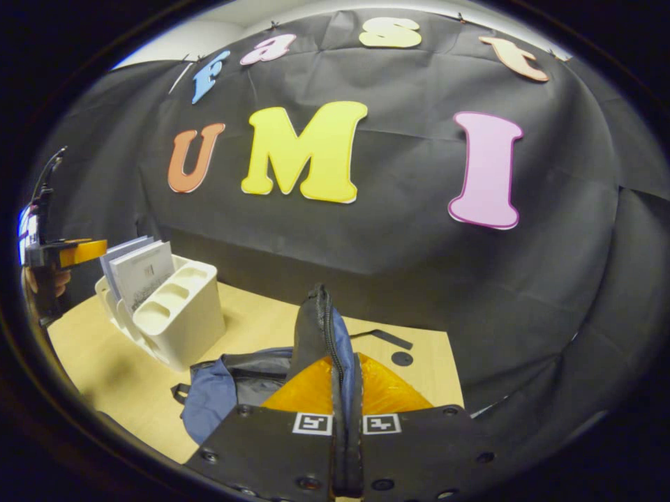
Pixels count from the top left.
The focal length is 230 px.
If you measured straight from the black strap at (383,337) to the schoolbag at (229,387) with a ruler, what would you get? I need it in cm. Answer in a sentence.
Answer:
The distance is about 41.0 centimeters.
Depth estimate for the schoolbag at (229,387), please. I need it in cm. Answer in a sentence.
Answer:
That's 31.9 centimeters.
Depth reading at pixel (350,117)? I need it in cm. Answer in a sentence.
Answer:
The depth is 47.1 centimeters.
Estimate depth: the black strap at (383,337). I need it in cm. Answer in a sentence.
Answer:
It's roughly 56.1 centimeters from the lens.
I want to know how far pixel (203,284) is from pixel (359,314). I need it in cm. Tell me briefly.
Answer:
Straight line: 42.1 centimeters.
